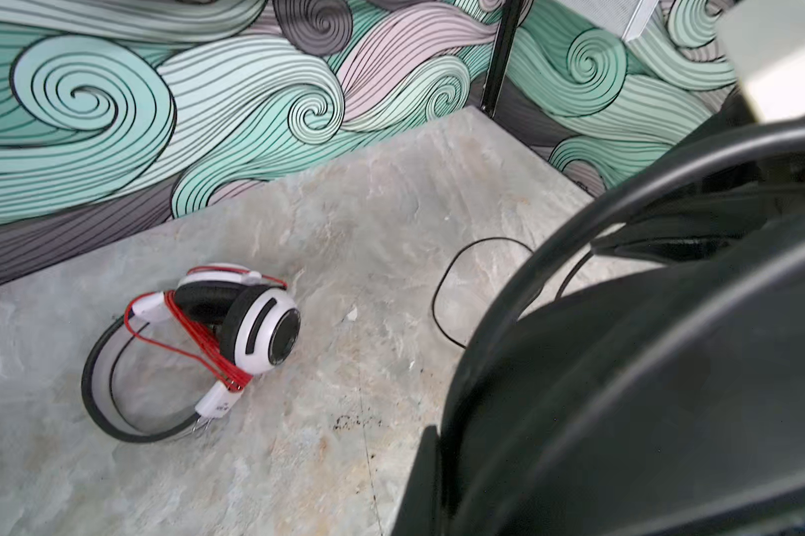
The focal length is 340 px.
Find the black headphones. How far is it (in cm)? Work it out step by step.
Position in the image: (236, 311)
Endpoints: (157, 292), (222, 415)
Span in the image = √((222 - 157)² + (415 - 292)²) = 139 px
Real span ≈ 16.2 cm
Distance from the camera = focal length × real span / span in the image = 340 × 16.2 / 139 = 39.6 cm
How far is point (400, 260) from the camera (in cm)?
57.2
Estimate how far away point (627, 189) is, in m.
0.07
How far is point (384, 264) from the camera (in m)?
0.56
